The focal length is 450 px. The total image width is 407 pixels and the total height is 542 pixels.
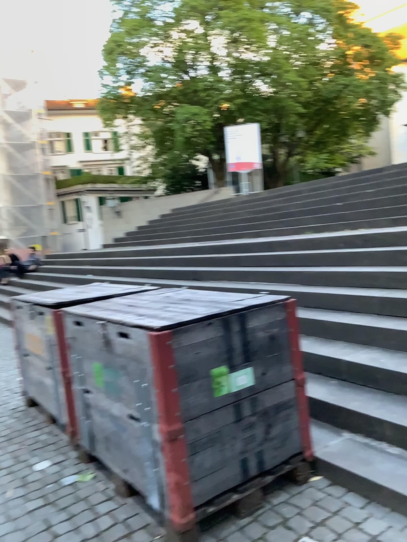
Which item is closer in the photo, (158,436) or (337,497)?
(158,436)

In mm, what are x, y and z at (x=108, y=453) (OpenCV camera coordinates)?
(-535, 1066, 2533)

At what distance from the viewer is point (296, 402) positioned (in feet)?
7.41

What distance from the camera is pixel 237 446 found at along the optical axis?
204 centimetres

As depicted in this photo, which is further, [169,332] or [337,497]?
[337,497]

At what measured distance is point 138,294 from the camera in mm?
2918

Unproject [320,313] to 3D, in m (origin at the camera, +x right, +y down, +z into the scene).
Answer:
(0.97, 0.40, 3.70)

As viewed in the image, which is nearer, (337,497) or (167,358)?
(167,358)

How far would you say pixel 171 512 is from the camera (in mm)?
1978

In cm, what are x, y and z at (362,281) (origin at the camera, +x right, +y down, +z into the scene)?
(141, 15, 393)

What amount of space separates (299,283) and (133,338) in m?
2.62

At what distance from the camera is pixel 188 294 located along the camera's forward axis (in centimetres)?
268

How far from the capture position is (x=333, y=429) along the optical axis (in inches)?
102

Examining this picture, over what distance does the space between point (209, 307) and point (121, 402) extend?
69 centimetres

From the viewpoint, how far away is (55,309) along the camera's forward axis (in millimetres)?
3016

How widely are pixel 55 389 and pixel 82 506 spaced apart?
1.20 m

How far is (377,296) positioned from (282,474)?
6.09 feet

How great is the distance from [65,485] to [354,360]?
1905mm

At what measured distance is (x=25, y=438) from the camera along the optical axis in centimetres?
323

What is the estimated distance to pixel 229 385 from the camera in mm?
2006

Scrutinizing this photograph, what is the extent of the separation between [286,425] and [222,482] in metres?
0.43
